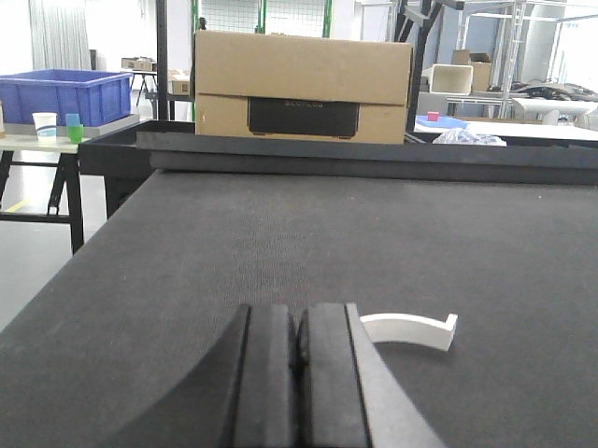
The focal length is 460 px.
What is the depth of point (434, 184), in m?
0.99
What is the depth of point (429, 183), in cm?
99.6
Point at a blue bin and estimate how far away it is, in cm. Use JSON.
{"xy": [98, 95], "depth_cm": 154.9}
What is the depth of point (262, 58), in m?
0.95
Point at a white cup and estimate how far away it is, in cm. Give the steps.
Position in the image: (44, 120)
Endpoints: (44, 112), (44, 141)
Apparent size = 141 - 112 = 29 px
True size ≈ 8.7 cm
Distance = focal length · true size / apparent size = 460 · 8.7 / 29 = 138.0 cm
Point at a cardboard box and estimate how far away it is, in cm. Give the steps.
Position in the image: (263, 86)
Endpoints: (195, 82), (407, 95)
Apparent size = √((407 - 195)² + (95 - 82)²) = 212 px
True size ≈ 45.4 cm
Distance = focal length · true size / apparent size = 460 · 45.4 / 212 = 98.5 cm
